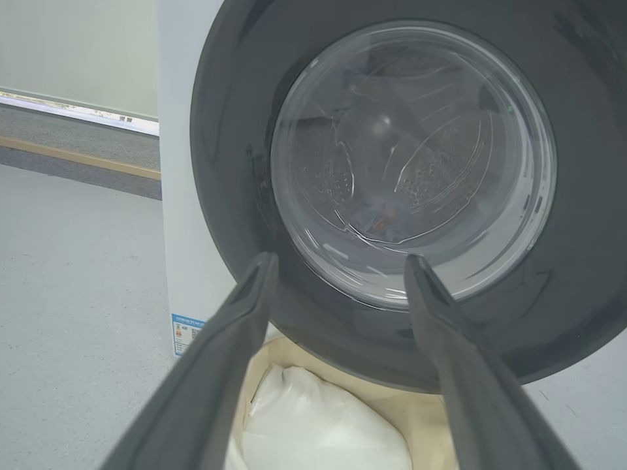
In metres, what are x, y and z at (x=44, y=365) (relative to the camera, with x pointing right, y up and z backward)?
(-0.508, -0.247, -0.648)

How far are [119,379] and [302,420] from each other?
0.373 metres

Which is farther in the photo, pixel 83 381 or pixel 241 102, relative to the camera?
pixel 83 381

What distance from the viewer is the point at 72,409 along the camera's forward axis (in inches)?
23.08

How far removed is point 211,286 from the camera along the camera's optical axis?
0.529 m

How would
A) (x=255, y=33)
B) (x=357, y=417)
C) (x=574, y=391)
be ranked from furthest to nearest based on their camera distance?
(x=574, y=391) > (x=357, y=417) > (x=255, y=33)

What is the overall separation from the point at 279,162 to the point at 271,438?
401mm

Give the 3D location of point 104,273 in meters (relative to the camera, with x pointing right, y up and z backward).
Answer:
(-0.538, -0.099, -0.885)

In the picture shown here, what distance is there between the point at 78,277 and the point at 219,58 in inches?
30.72

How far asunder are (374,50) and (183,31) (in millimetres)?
199

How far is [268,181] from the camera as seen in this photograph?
0.418m

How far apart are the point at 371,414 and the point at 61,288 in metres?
0.774

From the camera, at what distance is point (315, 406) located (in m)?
0.522

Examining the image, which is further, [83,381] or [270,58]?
[83,381]

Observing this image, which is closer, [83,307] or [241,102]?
[241,102]

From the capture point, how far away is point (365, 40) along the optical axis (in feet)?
1.080

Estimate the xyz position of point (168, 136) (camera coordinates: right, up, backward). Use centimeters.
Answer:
(-17.2, 11.8, -39.8)

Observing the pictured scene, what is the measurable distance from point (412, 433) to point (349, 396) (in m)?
0.116

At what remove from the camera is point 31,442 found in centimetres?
53.3

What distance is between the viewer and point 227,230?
1.411ft

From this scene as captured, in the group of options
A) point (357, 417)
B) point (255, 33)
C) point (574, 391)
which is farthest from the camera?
point (574, 391)

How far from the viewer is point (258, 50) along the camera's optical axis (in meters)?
0.325

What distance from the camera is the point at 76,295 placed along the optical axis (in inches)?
31.84
